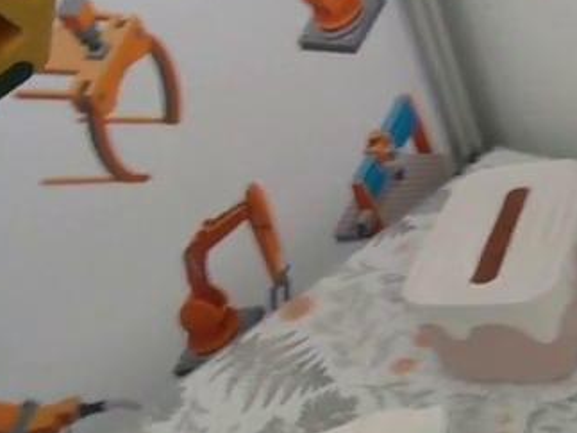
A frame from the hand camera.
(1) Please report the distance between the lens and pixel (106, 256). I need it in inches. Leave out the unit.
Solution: 29.6
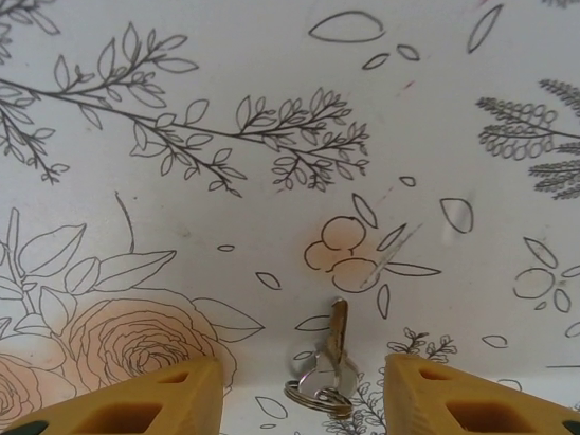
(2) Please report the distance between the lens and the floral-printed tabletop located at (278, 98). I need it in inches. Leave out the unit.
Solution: 2.7
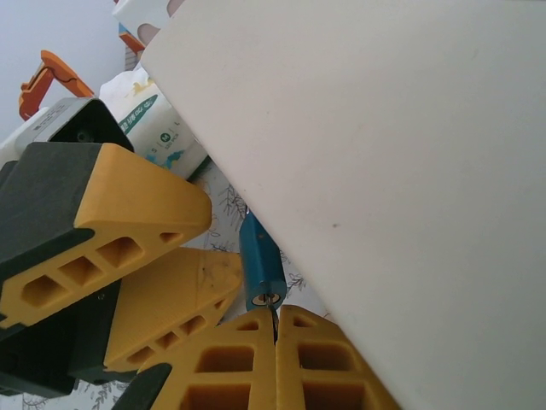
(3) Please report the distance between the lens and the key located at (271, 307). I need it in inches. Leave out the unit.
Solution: 3.6
